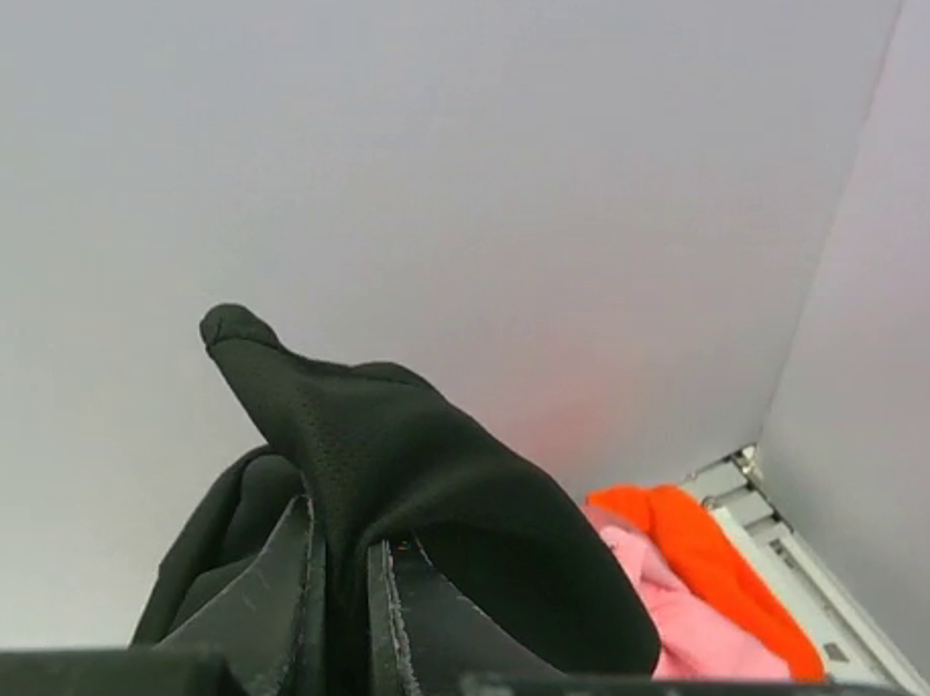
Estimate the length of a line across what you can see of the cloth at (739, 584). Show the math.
Physical size ≈ 13.9 cm
Edges: (624, 487), (815, 649)
Apparent size = sqrt((815 - 624)^2 + (649 - 487)^2) = 250 px
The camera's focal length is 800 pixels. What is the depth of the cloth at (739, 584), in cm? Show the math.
Distance from the camera = focal length * physical size / apparent size = 800 * 13.9 / 250 = 44.5 cm
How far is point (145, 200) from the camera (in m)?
0.297
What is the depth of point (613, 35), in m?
0.314
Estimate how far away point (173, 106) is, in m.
0.275
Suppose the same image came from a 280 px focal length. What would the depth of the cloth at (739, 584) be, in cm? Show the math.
Distance from the camera = focal length * physical size / apparent size = 280 * 13.9 / 250 = 15.6 cm
